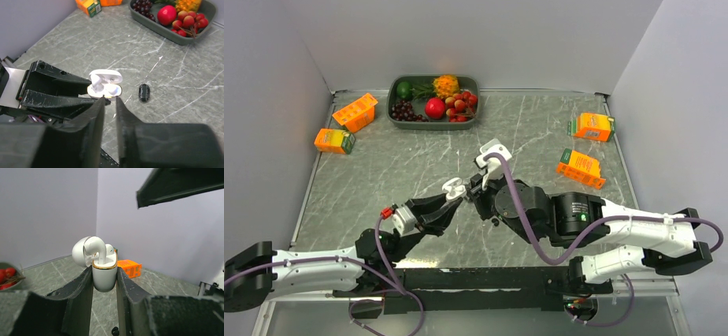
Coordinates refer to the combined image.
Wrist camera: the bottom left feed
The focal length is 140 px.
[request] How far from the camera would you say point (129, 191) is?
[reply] It's roughly 0.776 m from the lens.
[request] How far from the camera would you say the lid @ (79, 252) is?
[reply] It's roughly 0.112 m from the lens.
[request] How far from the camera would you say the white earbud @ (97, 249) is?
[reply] It's roughly 0.116 m from the lens.
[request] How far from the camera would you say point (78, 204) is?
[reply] It's roughly 0.840 m from the lens.
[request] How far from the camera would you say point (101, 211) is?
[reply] It's roughly 0.944 m from the lens.
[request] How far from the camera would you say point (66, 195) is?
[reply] It's roughly 0.758 m from the lens.
